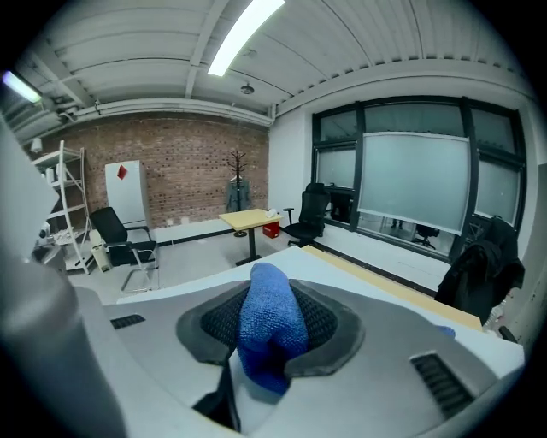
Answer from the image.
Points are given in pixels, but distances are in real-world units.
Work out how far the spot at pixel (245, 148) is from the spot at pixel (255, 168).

about 0.52 metres

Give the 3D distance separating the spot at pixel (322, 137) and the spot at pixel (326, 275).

about 2.80 metres

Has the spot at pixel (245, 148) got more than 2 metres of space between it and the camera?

yes

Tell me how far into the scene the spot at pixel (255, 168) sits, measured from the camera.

about 3.01 metres

